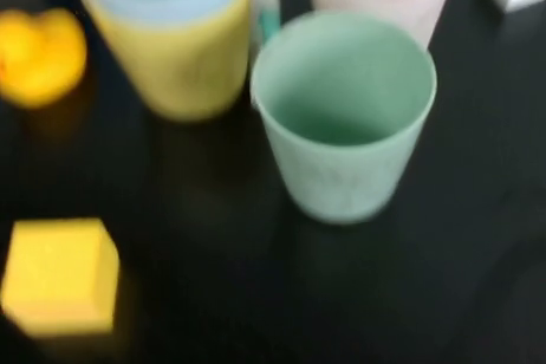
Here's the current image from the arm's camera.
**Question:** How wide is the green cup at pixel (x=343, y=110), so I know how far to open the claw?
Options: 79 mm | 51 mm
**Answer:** 79 mm

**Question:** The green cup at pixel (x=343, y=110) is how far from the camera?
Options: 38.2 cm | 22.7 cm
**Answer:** 38.2 cm

